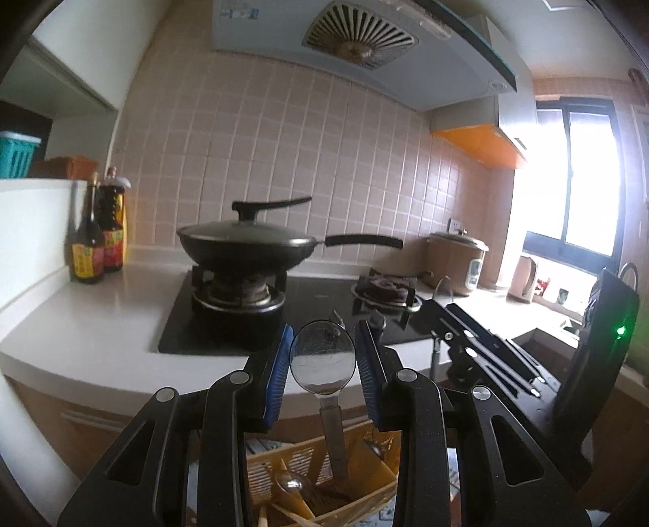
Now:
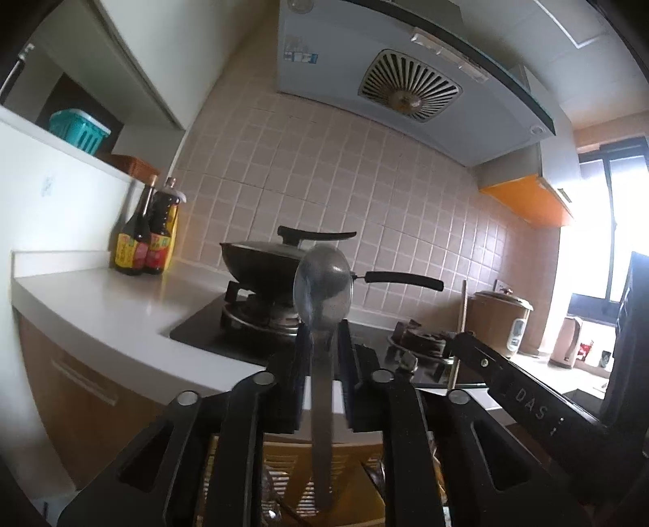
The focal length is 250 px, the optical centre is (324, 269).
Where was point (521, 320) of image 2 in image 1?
[478, 261]
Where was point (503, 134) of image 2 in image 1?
[460, 84]
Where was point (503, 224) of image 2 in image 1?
[455, 165]
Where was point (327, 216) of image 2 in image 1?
[276, 173]
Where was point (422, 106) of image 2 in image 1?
[374, 55]
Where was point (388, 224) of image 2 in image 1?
[339, 175]
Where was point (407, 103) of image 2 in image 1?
[357, 53]
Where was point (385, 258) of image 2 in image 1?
[339, 208]
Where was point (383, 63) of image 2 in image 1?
[332, 14]
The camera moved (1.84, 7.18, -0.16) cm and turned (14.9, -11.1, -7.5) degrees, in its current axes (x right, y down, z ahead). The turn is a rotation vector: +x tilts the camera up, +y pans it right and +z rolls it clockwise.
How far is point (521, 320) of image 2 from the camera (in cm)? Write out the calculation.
In image 1: (478, 261)
Lens distortion: too large to triangulate
Depth: about 70.6 cm
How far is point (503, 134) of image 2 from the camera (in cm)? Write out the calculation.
In image 1: (460, 84)
Lens distortion: too large to triangulate
Depth: about 60.9 cm
